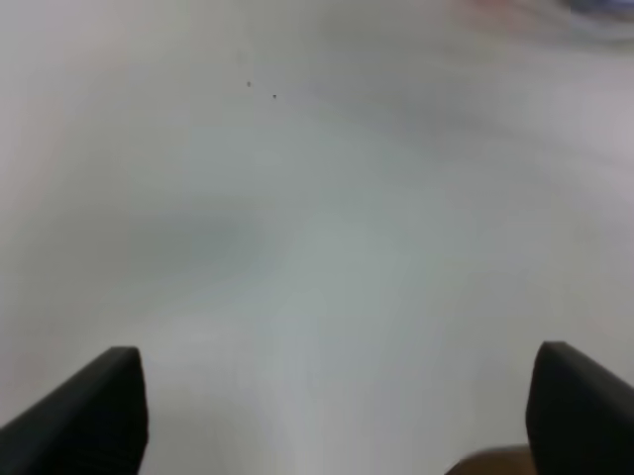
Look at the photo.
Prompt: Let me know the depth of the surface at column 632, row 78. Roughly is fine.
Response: Approximately 40 cm.

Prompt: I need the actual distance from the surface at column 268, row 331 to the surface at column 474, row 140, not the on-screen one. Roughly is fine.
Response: Approximately 18 cm.

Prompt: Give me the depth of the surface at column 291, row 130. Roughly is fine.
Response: Approximately 38 cm.

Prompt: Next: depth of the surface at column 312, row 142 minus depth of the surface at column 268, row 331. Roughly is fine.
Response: Approximately 6 cm.

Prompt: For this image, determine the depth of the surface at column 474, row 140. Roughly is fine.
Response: Approximately 38 cm.

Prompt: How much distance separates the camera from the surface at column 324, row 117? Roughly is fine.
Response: Approximately 38 cm.

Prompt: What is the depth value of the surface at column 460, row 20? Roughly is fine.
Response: Approximately 42 cm.

